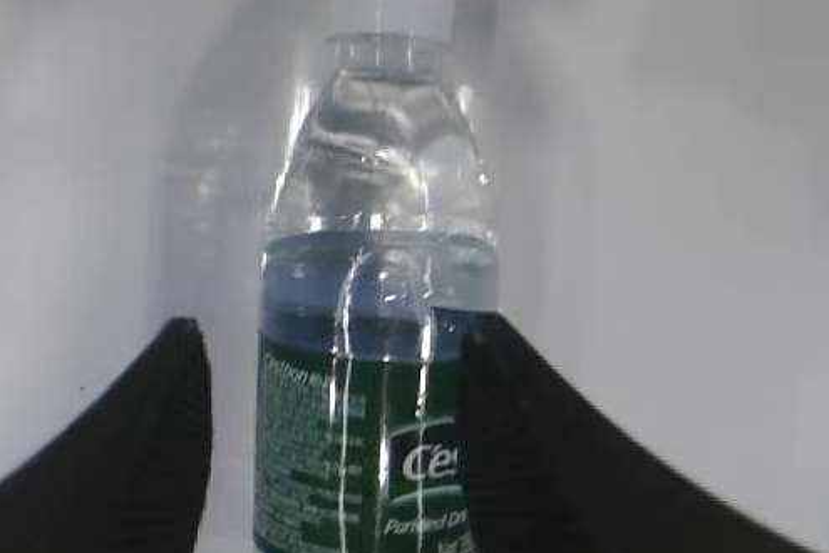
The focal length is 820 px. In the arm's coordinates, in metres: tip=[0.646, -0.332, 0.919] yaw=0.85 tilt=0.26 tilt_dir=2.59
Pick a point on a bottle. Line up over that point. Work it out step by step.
Bottle: at (381, 265)
Where the gripper would land: (339, 220)
Offset right in the image ≈ 0.010 m
Offset up in the image ≈ -0.010 m
Image right, in the arm's axes = (cos(yaw), sin(yaw)) = (cos(0.85), sin(0.85)) = (0.660, 0.751)
Image up, in the arm's axes = (-sin(yaw), cos(yaw)) = (-0.751, 0.660)
Move = offset right × image right + offset up × image up = 0.010 × (0.660, 0.751) + (-0.010) × (-0.751, 0.660) = (0.014, 0.001) m
Goal = tip + move = (0.646, -0.332) + (0.014, 0.001) = (0.660, -0.331) m
Length of the move = √(0.014² + 0.001²) = 0.014 m
Lined up already (within 0.02 m)? 0.014 < 0.02, so yes
